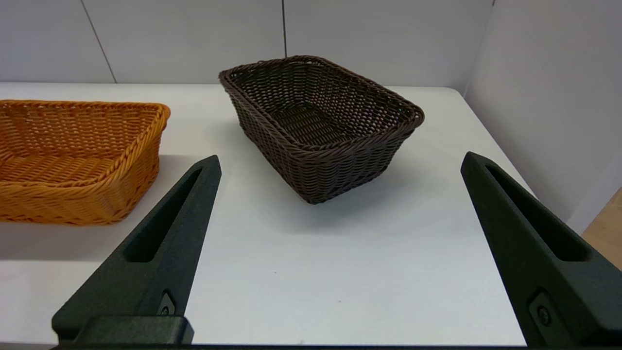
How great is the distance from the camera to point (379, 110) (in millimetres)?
452

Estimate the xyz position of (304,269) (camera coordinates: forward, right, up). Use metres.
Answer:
(0.309, -0.008, -0.090)

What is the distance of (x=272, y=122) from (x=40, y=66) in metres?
0.660

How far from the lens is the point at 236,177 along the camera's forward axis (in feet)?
1.400

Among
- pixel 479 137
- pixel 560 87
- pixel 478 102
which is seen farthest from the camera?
pixel 478 102

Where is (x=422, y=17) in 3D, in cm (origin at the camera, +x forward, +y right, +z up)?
(58.3, 20.5, 30.1)

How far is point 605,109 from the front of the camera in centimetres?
33.9

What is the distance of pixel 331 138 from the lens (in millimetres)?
499

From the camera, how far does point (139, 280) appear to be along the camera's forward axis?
70 mm

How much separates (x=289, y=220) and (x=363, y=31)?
0.429 m

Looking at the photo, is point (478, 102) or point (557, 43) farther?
point (478, 102)

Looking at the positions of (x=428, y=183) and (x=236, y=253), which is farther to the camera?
(x=428, y=183)

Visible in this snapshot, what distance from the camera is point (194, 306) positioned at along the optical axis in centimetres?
28.0

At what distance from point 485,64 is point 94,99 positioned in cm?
78.0

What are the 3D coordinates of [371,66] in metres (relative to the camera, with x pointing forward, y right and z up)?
(0.649, 0.122, 0.231)

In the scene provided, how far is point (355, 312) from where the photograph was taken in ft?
0.896

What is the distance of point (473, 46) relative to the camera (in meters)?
0.611

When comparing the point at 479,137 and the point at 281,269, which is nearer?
the point at 281,269

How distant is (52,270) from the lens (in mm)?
313

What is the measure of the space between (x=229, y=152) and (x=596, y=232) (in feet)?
1.606

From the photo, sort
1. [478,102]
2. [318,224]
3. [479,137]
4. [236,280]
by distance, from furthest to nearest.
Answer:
[478,102], [479,137], [318,224], [236,280]

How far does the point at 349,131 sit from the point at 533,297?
17.41 inches

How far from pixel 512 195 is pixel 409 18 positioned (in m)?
0.588
